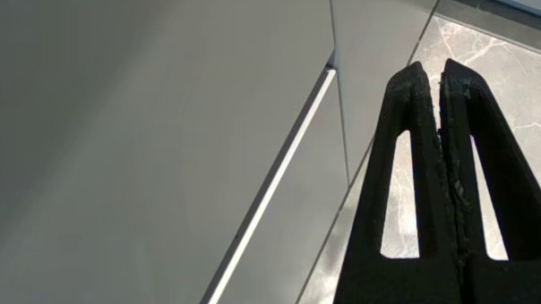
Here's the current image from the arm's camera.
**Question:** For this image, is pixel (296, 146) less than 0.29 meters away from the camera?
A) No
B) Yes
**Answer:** A) No

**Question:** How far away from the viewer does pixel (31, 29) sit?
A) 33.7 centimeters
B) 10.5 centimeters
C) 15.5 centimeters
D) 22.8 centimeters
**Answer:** C) 15.5 centimeters

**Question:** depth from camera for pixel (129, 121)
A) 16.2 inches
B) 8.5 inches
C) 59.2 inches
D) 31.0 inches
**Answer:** B) 8.5 inches

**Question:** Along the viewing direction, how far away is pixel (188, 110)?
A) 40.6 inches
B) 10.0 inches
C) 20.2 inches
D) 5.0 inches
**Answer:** B) 10.0 inches

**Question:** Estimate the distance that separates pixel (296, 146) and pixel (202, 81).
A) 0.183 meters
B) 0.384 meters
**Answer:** A) 0.183 meters

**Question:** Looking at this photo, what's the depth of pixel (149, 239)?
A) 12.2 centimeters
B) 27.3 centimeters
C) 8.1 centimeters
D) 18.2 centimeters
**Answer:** B) 27.3 centimeters

